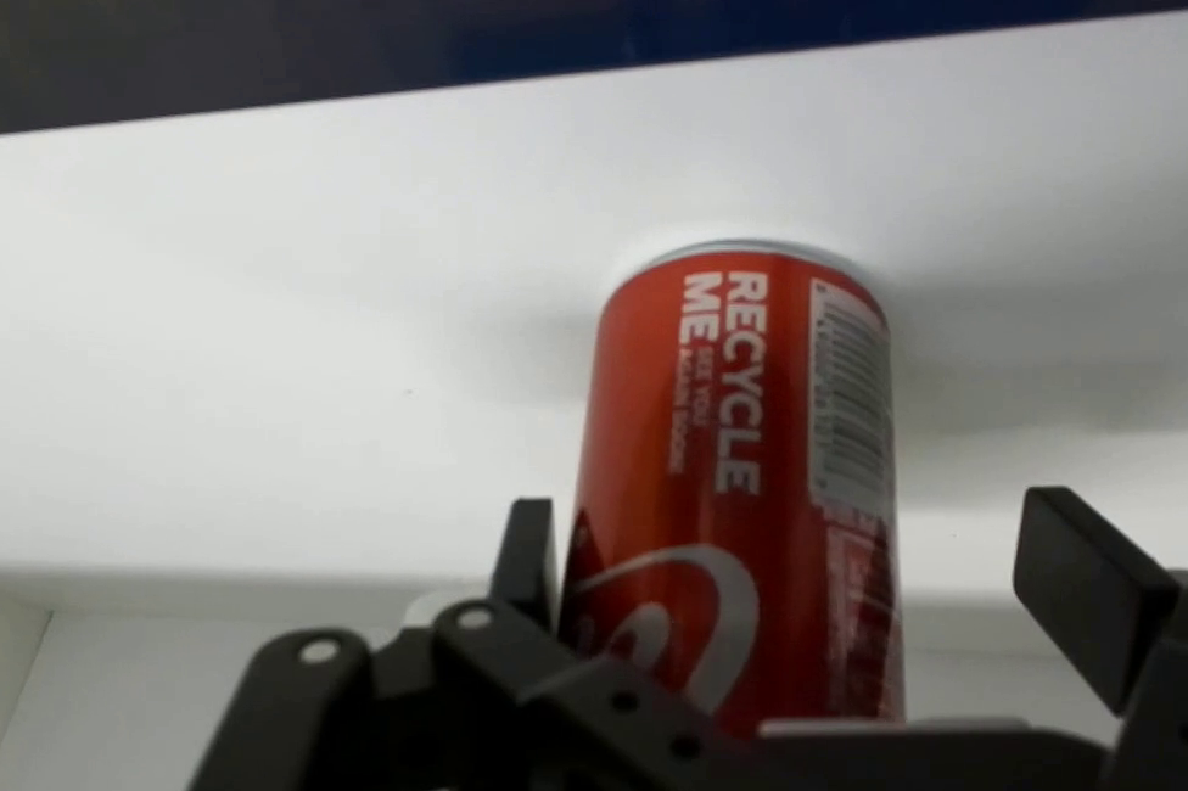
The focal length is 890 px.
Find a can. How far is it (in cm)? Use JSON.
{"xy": [729, 567], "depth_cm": 13.4}
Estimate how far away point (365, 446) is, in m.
0.25
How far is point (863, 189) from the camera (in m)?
0.14
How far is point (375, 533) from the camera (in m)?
0.32
